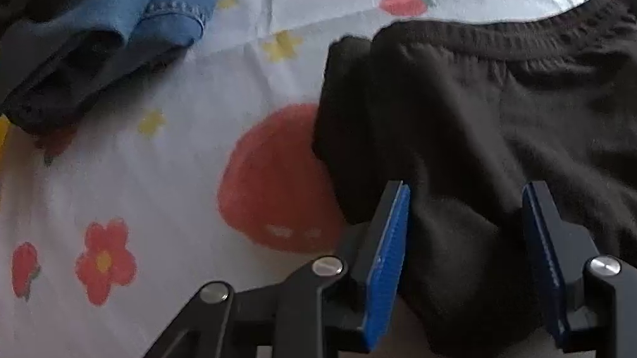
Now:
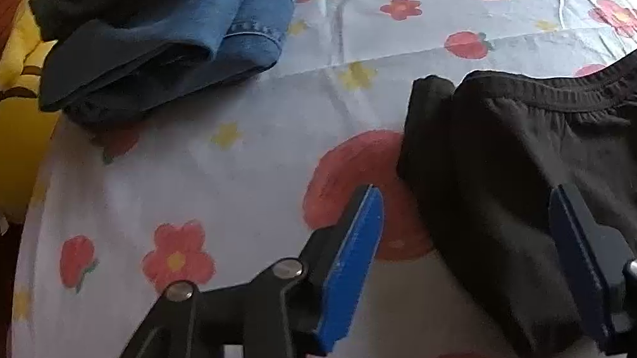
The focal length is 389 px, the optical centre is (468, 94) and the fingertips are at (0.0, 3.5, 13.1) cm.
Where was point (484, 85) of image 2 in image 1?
[399, 32]
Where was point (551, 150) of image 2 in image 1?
[484, 104]
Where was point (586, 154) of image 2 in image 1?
[534, 108]
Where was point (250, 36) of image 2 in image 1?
[167, 15]
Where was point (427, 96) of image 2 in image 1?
[341, 59]
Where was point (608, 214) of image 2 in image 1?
[561, 180]
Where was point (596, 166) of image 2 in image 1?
[547, 122]
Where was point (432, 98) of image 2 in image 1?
[346, 61]
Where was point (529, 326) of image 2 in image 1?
[463, 324]
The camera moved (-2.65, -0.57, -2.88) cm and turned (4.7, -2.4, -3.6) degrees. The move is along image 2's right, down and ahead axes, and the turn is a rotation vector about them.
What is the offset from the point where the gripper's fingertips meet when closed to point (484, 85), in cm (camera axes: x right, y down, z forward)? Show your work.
Same point in image 1: (399, 32)
Lens distortion: small
With the camera's turn undone = (399, 32) rotated by (-4.7, 2.4, 3.6) degrees = (419, 61)
Disparity in x = 419 - 484 = -65 px
Pixels from centre = 419 - 468 = -49 px
Depth = (focal length × move right - pixels from centre × move ahead) / disparity = (389 × (-2.65) - (-49) × (-2.88)) / (-65) = (-1030.85 - 141.12) / (-65) = -1171.97 / (-65) = 18.0 cm
Right of the camera = (x - centre x) × depth / focal length = (484 - 468) × 18.0 / 389 = 0.7 cm
Down from the camera = (y - centre y) × depth / focal length = (85 - 94) × 18.0 / 389 = -0.4 cm
From the fingertips = (right, down, depth) - fingertips = (0.7, -0.4, 18.0) - (0.0, 3.5, 13.1) = (0.7, -3.9, 4.9) cm
Is that point where the fingertips would close? no
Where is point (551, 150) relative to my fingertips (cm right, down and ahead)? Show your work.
Same point in image 1: (484, 104)
Lens distortion: small
With the camera's turn undone = (484, 104) rotated by (-4.7, 2.4, 3.6) degrees = (499, 138)
Disparity in x = 499 - 551 = -52 px
Pixels from centre = 499 - 468 = 31 px
Depth = (focal length × move right - pixels from centre × move ahead) / disparity = (389 × (-2.65) - 31 × (-2.88)) / (-52) = (-1030.85 - (-89.28)) / (-52) = -941.57 / (-52) = 18.1 cm
Right of the camera = (x - centre x) × depth / focal length = (551 - 468) × 18.1 / 389 = 3.9 cm
Down from the camera = (y - centre y) × depth / focal length = (150 - 94) × 18.1 / 389 = 2.6 cm
From the fingertips = (right, down, depth) - fingertips = (3.9, 2.6, 18.1) - (0.0, 3.5, 13.1) = (3.9, -0.9, 5.0) cm
Is that point where the fingertips would close? no
